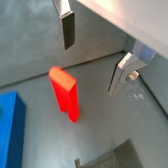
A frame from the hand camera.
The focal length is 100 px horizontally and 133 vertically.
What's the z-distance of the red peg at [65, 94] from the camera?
7.2 in
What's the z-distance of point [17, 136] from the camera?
8.1 in
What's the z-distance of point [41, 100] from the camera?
10.9 in
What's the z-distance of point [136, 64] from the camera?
3.8 in
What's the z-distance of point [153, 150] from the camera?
8.4 in
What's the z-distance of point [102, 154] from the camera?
8.4 in
